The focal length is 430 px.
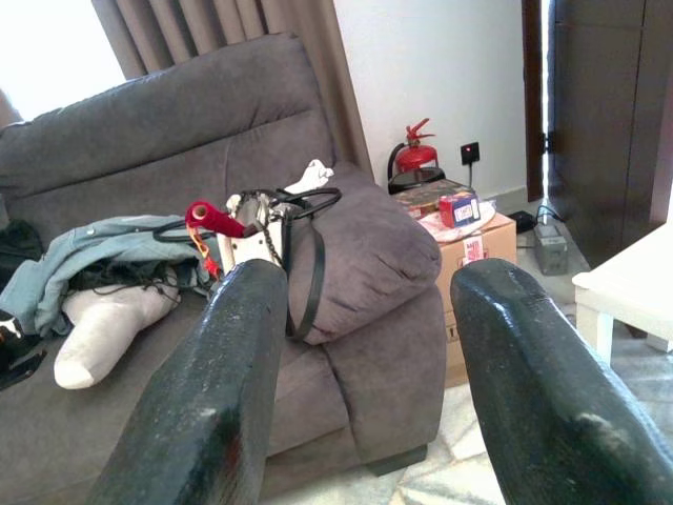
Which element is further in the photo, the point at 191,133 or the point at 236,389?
the point at 191,133

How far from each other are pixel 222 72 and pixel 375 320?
73.1cm

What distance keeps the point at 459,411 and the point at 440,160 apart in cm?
97.3

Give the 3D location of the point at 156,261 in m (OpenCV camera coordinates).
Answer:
(-0.361, 0.018, 0.833)

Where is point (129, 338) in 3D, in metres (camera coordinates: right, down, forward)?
(-0.359, 0.147, 0.724)

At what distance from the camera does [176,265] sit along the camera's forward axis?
87.2cm

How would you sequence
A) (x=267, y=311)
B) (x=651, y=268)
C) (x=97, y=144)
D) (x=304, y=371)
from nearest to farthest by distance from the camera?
(x=267, y=311) → (x=304, y=371) → (x=651, y=268) → (x=97, y=144)

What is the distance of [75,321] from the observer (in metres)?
0.791

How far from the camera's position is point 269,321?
0.082 m

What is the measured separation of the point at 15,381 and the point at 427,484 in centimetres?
83.9

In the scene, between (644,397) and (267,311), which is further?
(644,397)

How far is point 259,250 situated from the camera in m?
0.785

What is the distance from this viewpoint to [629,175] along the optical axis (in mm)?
1002

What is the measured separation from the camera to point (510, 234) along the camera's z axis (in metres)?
0.945

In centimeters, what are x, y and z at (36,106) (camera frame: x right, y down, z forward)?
(-91.3, -43.7, 126.9)

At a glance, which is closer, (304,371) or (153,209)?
(304,371)

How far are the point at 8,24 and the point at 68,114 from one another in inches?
15.68

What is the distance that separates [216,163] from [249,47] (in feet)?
0.996

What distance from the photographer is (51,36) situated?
3.946ft

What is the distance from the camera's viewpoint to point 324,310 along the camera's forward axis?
2.184ft

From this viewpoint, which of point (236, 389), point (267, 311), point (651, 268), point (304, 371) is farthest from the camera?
point (651, 268)

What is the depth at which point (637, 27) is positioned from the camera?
0.893m

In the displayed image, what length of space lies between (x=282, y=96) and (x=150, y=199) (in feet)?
1.354
